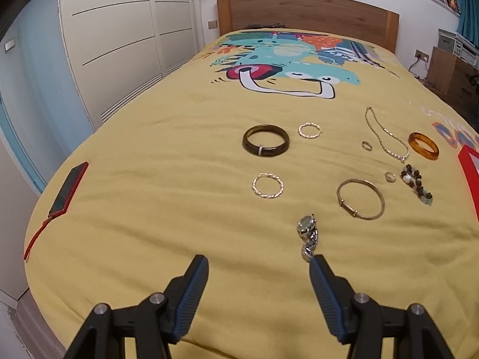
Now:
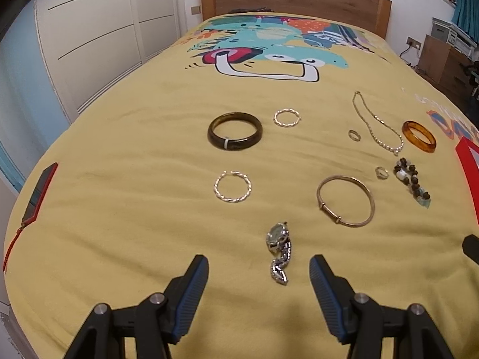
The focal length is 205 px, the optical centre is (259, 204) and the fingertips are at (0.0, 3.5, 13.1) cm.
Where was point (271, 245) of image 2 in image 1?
[302, 232]
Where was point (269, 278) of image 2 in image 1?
[301, 258]
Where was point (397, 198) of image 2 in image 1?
[403, 197]
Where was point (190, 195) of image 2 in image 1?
[231, 191]
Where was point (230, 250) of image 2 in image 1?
[268, 235]
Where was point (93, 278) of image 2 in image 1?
[135, 261]
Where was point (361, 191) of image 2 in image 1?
[373, 191]
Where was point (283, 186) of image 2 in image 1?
[309, 186]
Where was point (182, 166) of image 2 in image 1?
[222, 167]
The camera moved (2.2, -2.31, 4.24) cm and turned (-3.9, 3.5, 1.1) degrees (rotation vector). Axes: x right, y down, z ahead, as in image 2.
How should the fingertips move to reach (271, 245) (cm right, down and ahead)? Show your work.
Same point in image 1: (302, 232)
Lens distortion: small
With the camera's turn undone = (302, 232) rotated by (3.9, -3.5, -1.1) degrees = (289, 217)
Disparity in y = 217 - 245 = -28 px
Pixels from centre = 217 - 204 = 13 px
Depth = (focal length · move down - pixels from centre · move ahead) / disparity = (205 · (-2.31) - 13 · 4.24) / (-28) = (-473.55 - 55.12) / (-28) = -528.67 / (-28) = 18.9 cm
Right of the camera = (x - centre x) · depth / focal length = (271 - 259) · 18.9 / 205 = 1.1 cm
Down from the camera = (y - centre y) · depth / focal length = (245 - 204) · 18.9 / 205 = 3.8 cm
From the fingertips = (right, down, depth) - fingertips = (1.1, 3.8, 18.9) - (0.0, 3.5, 13.1) = (1.1, 0.3, 5.8) cm
Between the fingers? no
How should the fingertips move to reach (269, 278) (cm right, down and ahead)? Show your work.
Same point in image 1: (301, 258)
Lens distortion: small
With the camera's turn undone = (301, 258) rotated by (3.9, -3.5, -1.1) degrees = (288, 242)
Disparity in y = 242 - 278 = -36 px
Pixels from centre = 242 - 204 = 38 px
Depth = (focal length · move down - pixels from centre · move ahead) / disparity = (205 · (-2.31) - 38 · 4.24) / (-36) = (-473.55 - 161.12) / (-36) = -634.67 / (-36) = 17.6 cm
Right of the camera ≈ 0.9 cm
Down from the camera ≈ 6.6 cm
From the fingertips = (right, down, depth) - fingertips = (0.9, 6.6, 17.6) - (0.0, 3.5, 13.1) = (0.9, 3.1, 4.5) cm
Between the fingers? no
